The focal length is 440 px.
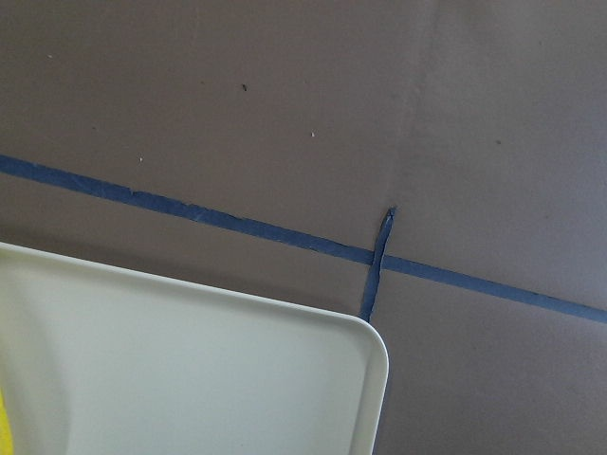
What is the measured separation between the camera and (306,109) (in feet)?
0.976

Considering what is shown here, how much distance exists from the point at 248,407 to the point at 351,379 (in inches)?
2.76

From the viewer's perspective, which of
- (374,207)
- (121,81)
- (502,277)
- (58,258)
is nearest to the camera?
(58,258)

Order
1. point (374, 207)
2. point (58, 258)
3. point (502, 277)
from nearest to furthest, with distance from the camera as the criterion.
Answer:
point (58, 258)
point (374, 207)
point (502, 277)

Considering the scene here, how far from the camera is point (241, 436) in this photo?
278 mm

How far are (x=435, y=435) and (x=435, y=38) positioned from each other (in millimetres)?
290

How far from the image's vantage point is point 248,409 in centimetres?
27.9

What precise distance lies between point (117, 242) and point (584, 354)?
36.2 cm

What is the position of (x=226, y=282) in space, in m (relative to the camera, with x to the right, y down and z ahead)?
(-0.049, 0.033, 0.280)

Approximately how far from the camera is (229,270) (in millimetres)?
281

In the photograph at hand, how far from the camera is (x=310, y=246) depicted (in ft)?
0.970

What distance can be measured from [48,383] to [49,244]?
7.9cm

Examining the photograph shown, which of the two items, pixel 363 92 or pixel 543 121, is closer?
pixel 363 92

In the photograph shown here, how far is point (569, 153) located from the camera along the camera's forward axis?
0.356 meters

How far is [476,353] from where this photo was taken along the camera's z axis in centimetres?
32.7

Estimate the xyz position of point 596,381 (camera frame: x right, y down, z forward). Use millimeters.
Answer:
(238, 124, 357)

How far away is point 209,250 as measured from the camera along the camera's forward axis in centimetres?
27.8

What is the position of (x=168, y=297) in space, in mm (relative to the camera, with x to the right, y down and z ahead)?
(-82, 41, 268)

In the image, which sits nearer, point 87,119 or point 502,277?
point 87,119

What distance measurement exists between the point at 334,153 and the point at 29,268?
0.650 feet

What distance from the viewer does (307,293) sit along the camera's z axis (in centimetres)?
29.4

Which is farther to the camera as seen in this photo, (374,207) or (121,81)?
(374,207)

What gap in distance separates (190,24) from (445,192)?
209mm
